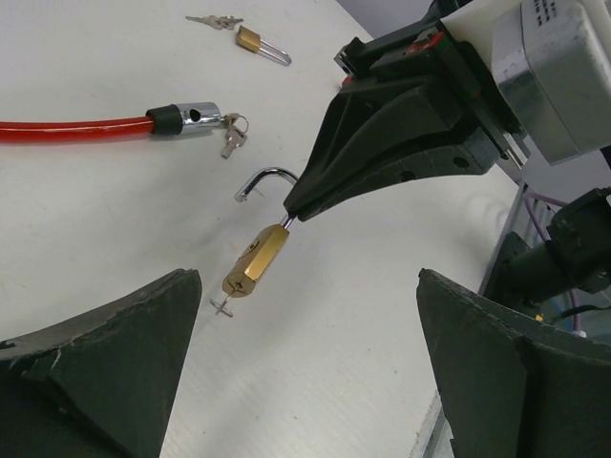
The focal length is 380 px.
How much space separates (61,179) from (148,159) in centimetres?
6.3

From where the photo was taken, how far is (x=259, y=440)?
0.737ft

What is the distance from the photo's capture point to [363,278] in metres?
0.343

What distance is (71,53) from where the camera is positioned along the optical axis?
307 mm

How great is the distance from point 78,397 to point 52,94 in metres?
0.285

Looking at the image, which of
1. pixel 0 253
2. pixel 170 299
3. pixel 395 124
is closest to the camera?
pixel 170 299

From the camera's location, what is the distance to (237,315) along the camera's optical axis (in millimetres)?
261

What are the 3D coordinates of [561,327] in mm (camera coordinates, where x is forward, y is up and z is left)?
(472, -121, -326)

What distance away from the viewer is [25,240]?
0.710 ft

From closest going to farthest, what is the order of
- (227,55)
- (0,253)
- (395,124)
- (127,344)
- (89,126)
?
1. (127,344)
2. (395,124)
3. (0,253)
4. (89,126)
5. (227,55)

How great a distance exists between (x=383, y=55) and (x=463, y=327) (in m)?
0.144

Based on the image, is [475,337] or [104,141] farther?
[104,141]

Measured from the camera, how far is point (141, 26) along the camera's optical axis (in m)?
0.372

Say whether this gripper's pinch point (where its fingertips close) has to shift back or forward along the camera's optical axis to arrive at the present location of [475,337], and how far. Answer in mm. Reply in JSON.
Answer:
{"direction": "back", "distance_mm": 54}

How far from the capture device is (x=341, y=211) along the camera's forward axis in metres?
0.377

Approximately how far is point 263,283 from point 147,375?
0.182m

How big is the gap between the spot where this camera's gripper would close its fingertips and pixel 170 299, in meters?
0.053

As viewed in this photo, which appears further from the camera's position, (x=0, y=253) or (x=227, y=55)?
(x=227, y=55)

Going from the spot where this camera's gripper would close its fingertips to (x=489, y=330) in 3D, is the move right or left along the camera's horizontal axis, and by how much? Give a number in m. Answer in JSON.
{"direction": "right", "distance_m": 0.044}

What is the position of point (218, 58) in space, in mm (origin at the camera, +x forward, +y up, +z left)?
(409, 191, 96)

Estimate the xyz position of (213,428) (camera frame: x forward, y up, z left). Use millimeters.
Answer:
(215, -114, 54)

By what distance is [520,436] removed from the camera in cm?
7.5

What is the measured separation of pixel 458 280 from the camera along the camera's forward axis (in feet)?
1.379

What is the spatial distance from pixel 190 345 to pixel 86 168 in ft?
0.474

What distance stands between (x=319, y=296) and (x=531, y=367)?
0.239 m

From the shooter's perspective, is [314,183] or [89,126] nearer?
[314,183]

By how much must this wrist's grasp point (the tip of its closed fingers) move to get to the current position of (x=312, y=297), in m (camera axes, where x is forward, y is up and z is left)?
(0.153, -0.034, -0.005)
